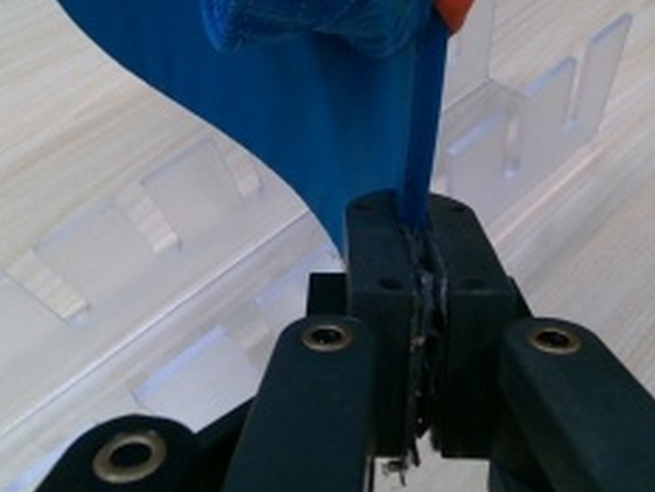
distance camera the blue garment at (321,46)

Looks like 0.136 m.

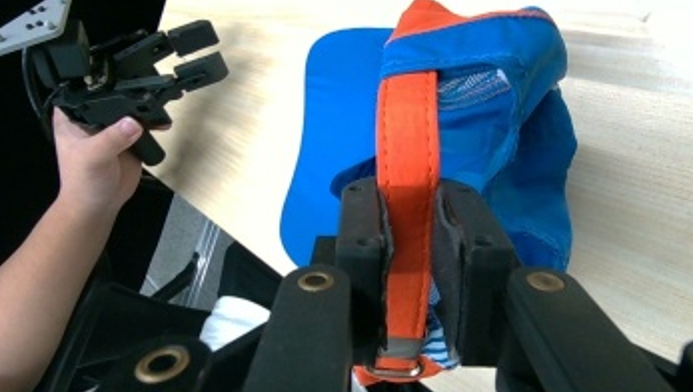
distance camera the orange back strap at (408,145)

Looks like 0.109 m.

